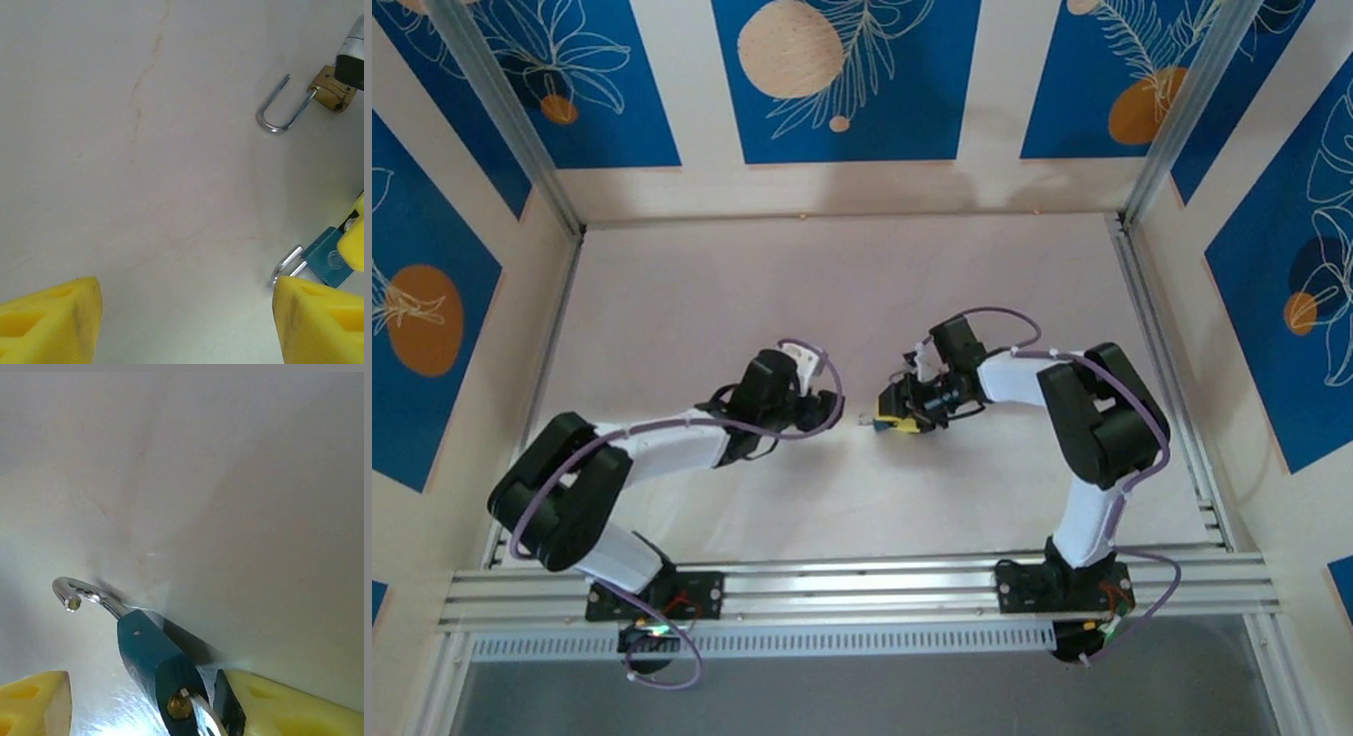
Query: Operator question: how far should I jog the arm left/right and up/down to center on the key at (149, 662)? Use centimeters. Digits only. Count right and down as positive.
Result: [0.1, -0.7]
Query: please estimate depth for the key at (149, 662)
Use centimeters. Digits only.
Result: 9.2
